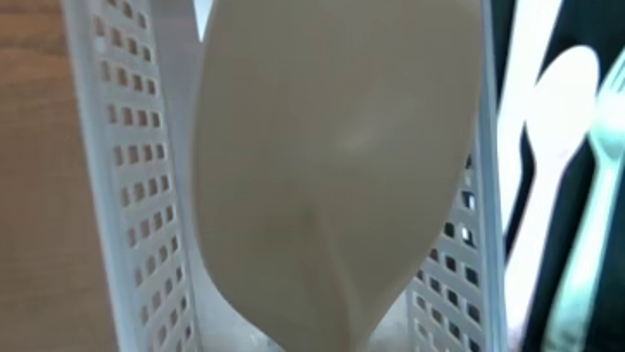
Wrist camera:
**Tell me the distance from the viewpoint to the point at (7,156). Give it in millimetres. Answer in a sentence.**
The point at (7,156) is at a depth of 252 mm.

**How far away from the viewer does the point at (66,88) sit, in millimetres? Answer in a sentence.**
From the look of it, the point at (66,88) is 253 mm from the camera.

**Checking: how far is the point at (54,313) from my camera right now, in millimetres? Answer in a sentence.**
The picture puts the point at (54,313) at a depth of 258 mm.

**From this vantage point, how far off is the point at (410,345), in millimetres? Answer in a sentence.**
From the viewpoint of this photo, the point at (410,345) is 272 mm away.

